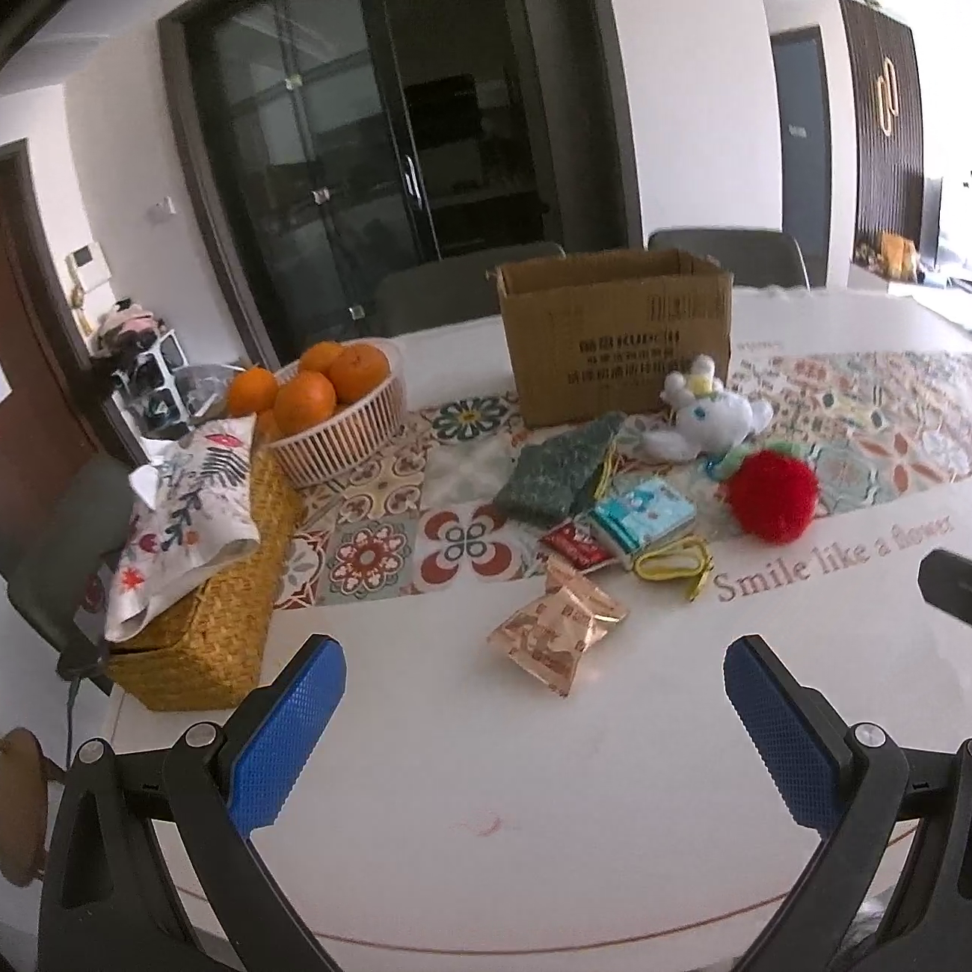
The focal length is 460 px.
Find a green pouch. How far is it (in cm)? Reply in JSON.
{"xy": [558, 470], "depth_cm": 39.5}
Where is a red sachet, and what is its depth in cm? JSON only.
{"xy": [578, 545], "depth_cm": 34.5}
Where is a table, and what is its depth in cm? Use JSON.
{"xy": [614, 784], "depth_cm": 23.2}
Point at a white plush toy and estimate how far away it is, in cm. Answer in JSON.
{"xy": [712, 418], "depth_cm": 39.4}
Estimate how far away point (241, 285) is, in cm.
134.9
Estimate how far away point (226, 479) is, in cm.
28.4
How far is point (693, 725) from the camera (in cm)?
25.0
